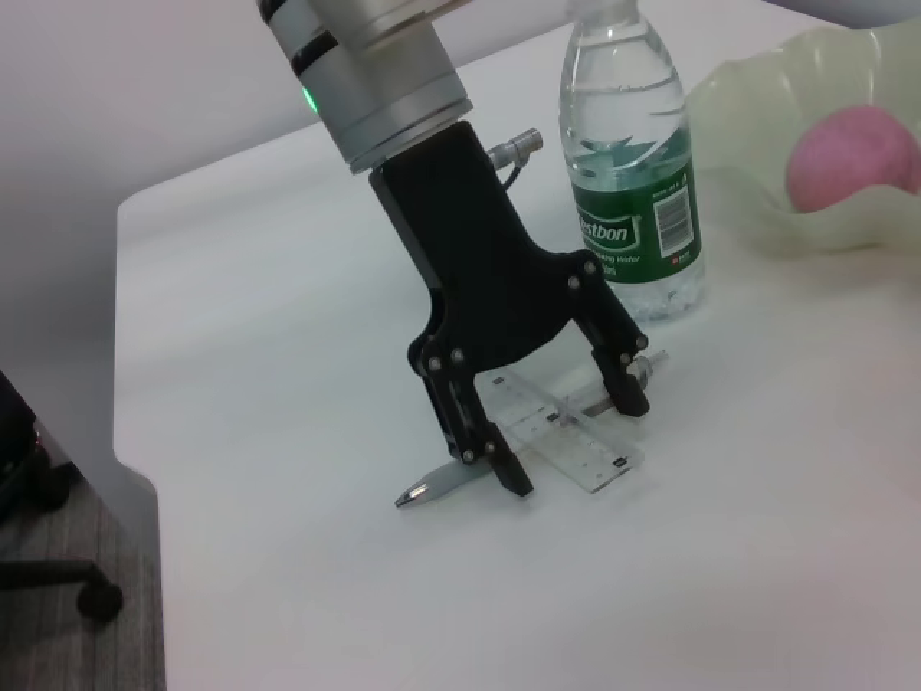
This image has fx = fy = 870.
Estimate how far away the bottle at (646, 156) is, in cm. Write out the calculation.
True size: about 5.8 cm
Opposite edges: (566, 166), (691, 152)
Size in the image = sqrt((691 - 566)^2 + (166 - 152)^2) = 126 px
Distance = focal length * true size / size in the image = 870 * 5.8 / 126 = 40.0 cm
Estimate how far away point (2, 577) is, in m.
1.478
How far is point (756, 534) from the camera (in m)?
0.336
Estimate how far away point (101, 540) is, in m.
1.641
